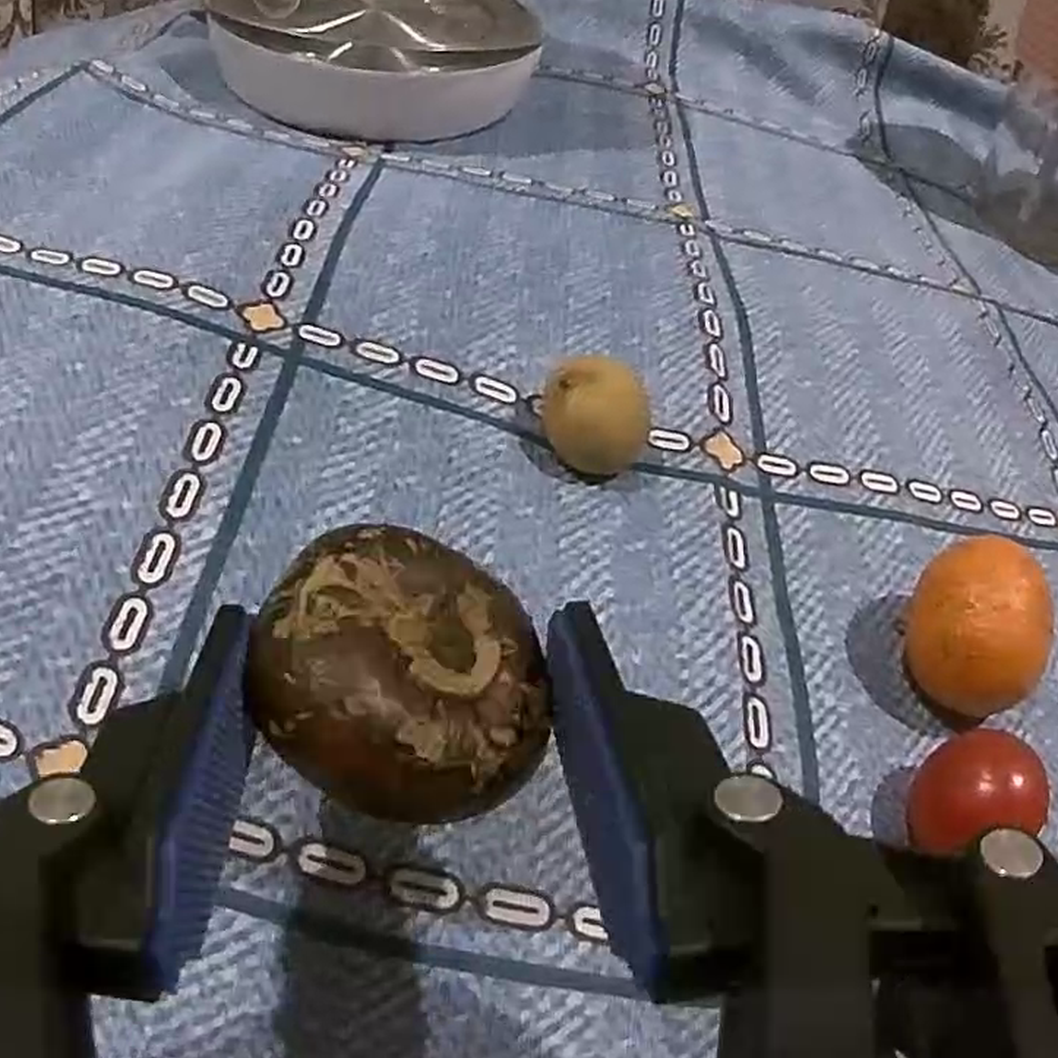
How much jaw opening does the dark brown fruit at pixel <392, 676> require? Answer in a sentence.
A gripper closing on the dark brown fruit at pixel <392, 676> needs an opening of about 4.1 cm.
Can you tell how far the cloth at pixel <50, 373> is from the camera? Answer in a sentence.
The distance between the lens and the cloth at pixel <50, 373> is 20.3 cm.
